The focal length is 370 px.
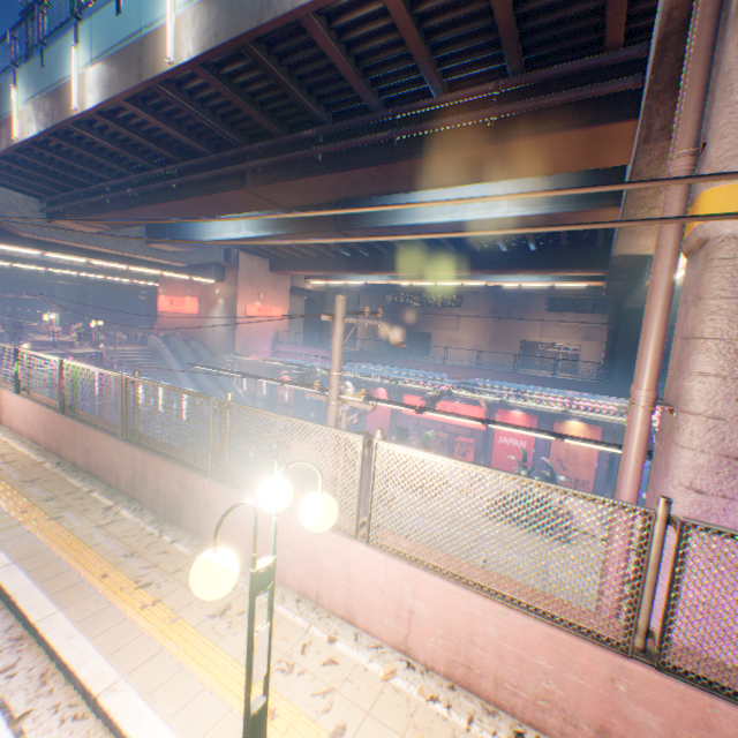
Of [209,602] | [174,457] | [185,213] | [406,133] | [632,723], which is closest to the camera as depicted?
[632,723]

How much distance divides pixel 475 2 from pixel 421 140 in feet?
9.32

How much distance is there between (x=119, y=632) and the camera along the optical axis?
3926 mm

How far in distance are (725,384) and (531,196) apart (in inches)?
124

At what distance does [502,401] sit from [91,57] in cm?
1801

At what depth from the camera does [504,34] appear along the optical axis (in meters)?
7.06

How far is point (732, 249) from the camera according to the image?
3.66 metres

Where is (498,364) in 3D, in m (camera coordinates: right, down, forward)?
(16.00, -0.50, 45.50)

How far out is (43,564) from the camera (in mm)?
4848

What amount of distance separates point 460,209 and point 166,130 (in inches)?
416

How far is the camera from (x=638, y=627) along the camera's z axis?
2924mm

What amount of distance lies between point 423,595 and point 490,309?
4533 cm

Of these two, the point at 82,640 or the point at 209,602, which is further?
the point at 209,602

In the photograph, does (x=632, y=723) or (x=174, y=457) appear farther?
(x=174, y=457)

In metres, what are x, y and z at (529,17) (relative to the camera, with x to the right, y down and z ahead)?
(3.09, -6.74, 7.08)

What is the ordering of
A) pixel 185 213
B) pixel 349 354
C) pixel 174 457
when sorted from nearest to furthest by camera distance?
pixel 174 457 < pixel 185 213 < pixel 349 354

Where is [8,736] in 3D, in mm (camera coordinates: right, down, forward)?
(-3023, 3081, 3096)

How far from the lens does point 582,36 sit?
7266 millimetres

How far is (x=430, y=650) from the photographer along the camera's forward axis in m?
3.73

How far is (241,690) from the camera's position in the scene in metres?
3.42

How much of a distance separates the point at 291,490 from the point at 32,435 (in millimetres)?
9531

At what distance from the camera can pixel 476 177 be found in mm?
10352

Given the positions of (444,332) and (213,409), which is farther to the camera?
(444,332)
